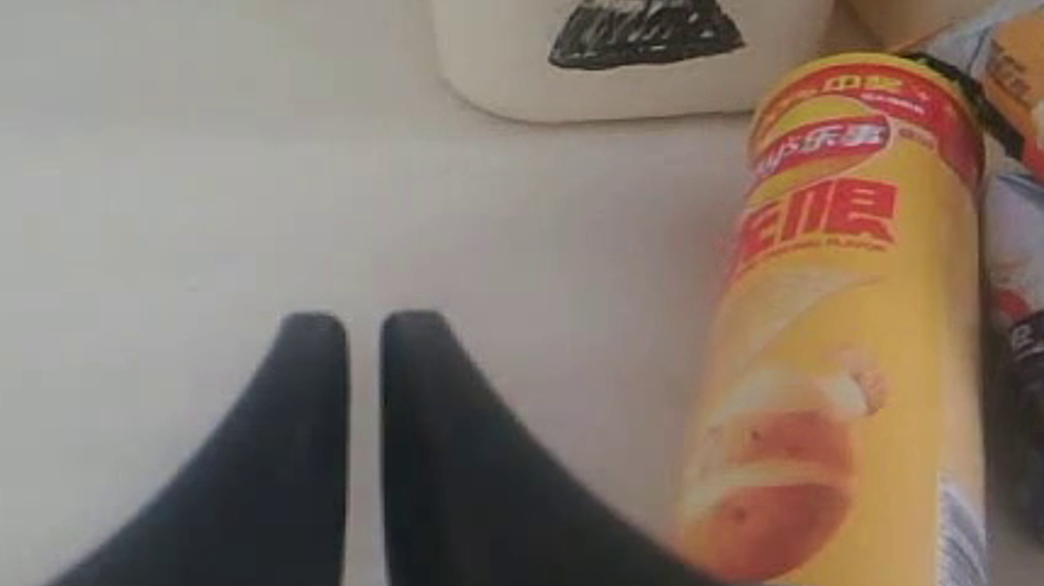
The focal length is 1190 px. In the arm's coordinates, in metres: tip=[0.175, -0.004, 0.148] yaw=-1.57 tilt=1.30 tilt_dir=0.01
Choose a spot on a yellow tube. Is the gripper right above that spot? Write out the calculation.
Yellow tube: pixel (835, 348)
Where the gripper would land: below the image
Error right in the image ≈ 0.100 m
Error up in the image ≈ 0.111 m
Image right, in the arm's axes = (cos(yaw), sin(yaw)) = (cos(-1.57), sin(-1.57)) = (0.001, -1.000)
Image up, in the arm's axes = (-sin(yaw), cos(yaw)) = (1.000, 0.001)
Move = error right × image right + error up × image up = 0.100 × (0.001, -1.000) + 0.111 × (1.000, 0.001) = (0.111, -0.100) m
Goal = tip + move = (0.175, -0.004) + (0.111, -0.100) = (0.286, -0.104) m
Length of the move = √(0.111² + (-0.100)²) = 0.149 m
Lined up (within 0.02 m)? 0.149 ≥ 0.02, so no
